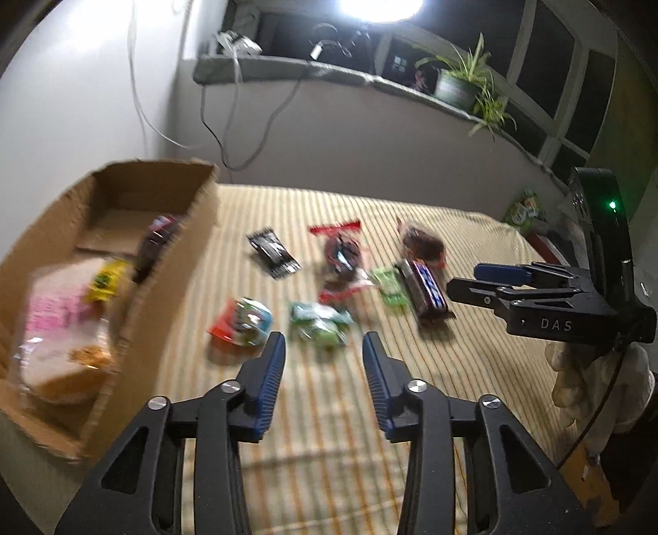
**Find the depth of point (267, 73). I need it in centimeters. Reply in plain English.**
Around 43.7 centimetres.

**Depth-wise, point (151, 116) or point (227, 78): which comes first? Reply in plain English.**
The nearer one is point (151, 116).

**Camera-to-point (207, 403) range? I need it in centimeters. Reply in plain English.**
It's roughly 6.5 centimetres from the lens.

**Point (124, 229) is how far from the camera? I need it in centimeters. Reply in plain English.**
Approximately 20.5 centimetres.

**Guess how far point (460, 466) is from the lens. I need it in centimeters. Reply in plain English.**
Around 11.9 centimetres.

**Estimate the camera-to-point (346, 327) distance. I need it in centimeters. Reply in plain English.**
19.4 centimetres from the camera.

